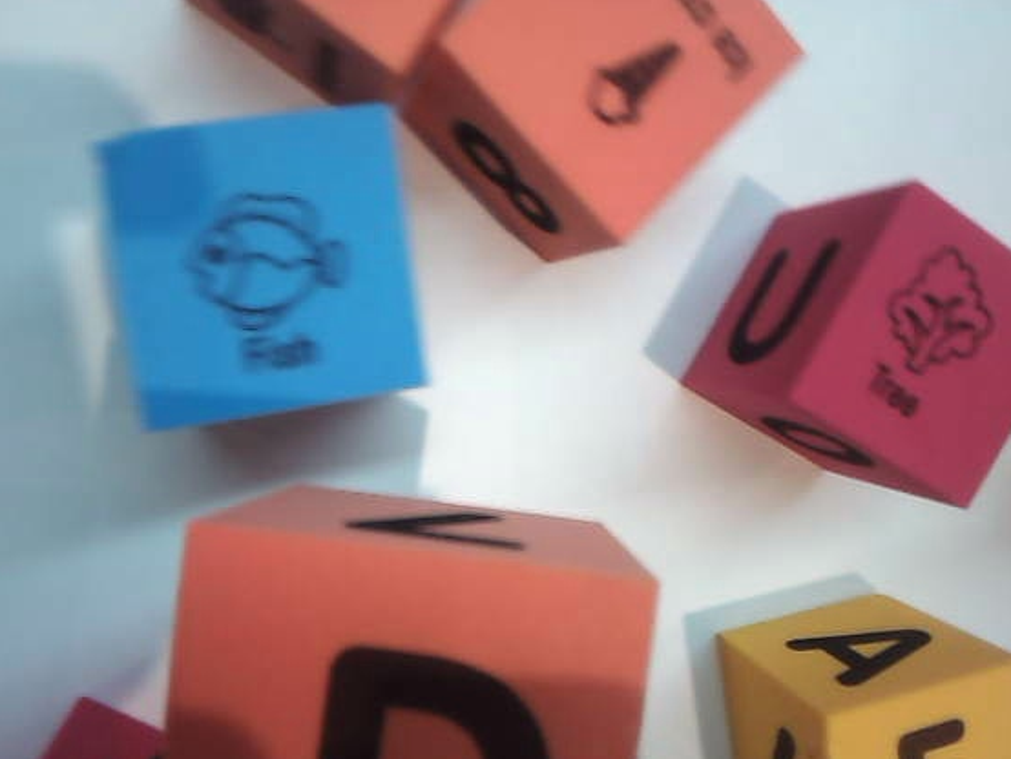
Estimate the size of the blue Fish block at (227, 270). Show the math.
Actual size ≈ 4.9 cm
Opposite edges: (116, 283), (408, 249)
Size in the image = sqrt((408 - 116)^2 + (283 - 249)^2) = 294 px
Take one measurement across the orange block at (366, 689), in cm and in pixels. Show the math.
Actual size ≈ 4.6 cm
Opposite edges: (173, 674), (638, 711)
Size in the image = sqrt((638 - 173)^2 + (711 - 674)^2) = 466 px
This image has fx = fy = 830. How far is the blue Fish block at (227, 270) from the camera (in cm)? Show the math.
Depth = focal length * actual size / size in the image = 830 * 4.9 / 294 = 13.8 cm
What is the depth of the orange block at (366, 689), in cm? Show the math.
Depth = focal length * actual size / size in the image = 830 * 4.6 / 466 = 8.2 cm
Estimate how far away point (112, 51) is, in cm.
17.9
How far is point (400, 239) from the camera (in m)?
0.15
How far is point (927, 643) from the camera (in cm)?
20.0
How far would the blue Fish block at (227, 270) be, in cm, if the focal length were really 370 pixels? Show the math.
Depth = focal length * actual size / size in the image = 370 * 4.9 / 294 = 6.2 cm
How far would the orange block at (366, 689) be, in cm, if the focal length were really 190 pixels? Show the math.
Depth = focal length * actual size / size in the image = 190 * 4.6 / 466 = 1.9 cm
